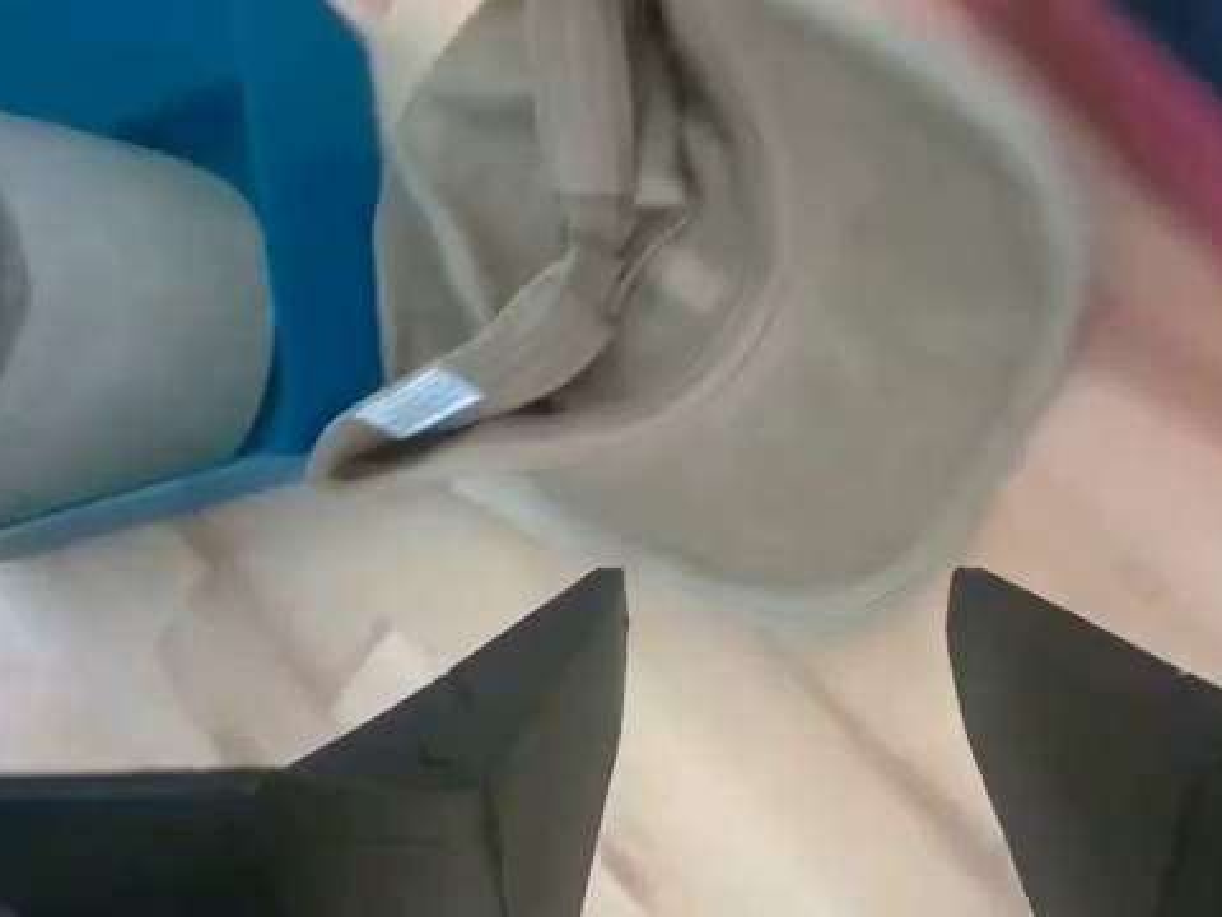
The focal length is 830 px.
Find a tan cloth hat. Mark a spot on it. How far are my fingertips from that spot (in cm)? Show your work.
Where the fingertips would meet: pixel (796, 603), depth: about 10.9 cm
Tan cloth hat: pixel (731, 227), depth: about 25.8 cm
Forward = object depth - fingertip depth = 25.8 - 10.9 = 14.9 cm
Right of the fingertips: about -0.6 cm
Down from the fingertips: about -9.2 cm
Distance = sqrt(forward^2 + right^2 + down^2) = sqrt(14.9^2 + (-0.6)^2 + (-9.2)^2) = 17.5 cm
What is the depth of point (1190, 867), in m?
0.061
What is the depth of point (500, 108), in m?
0.278
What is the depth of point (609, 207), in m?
0.243
